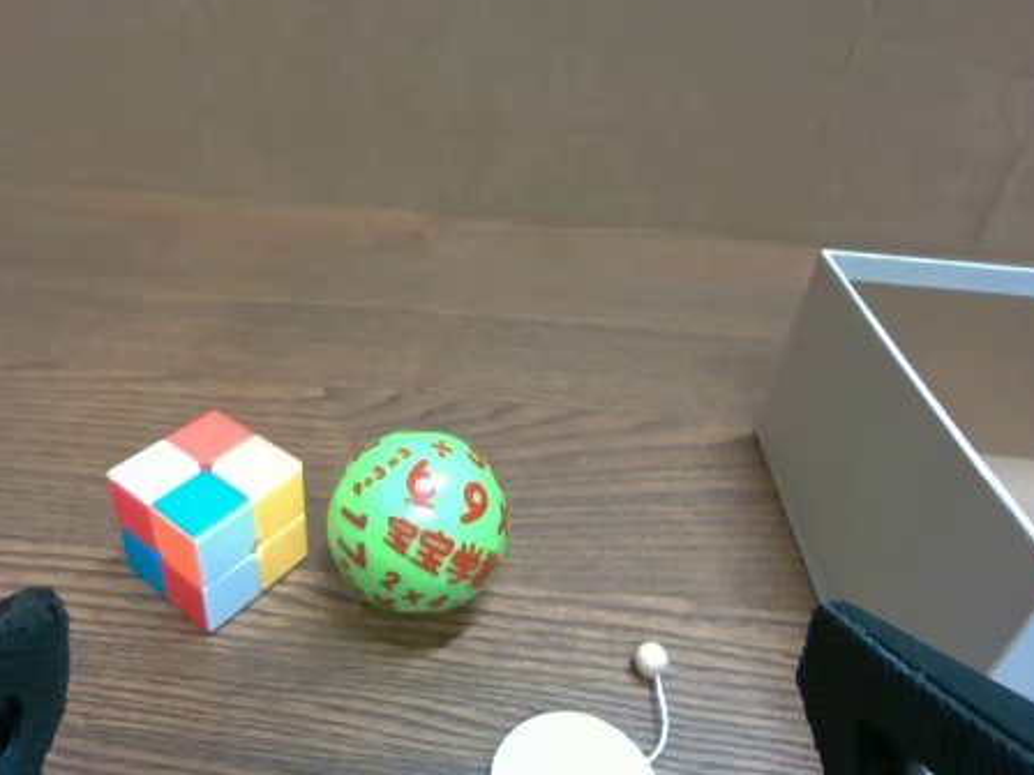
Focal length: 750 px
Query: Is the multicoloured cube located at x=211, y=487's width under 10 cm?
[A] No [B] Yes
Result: [B] Yes
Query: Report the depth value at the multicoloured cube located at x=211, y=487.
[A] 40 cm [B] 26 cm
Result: [B] 26 cm
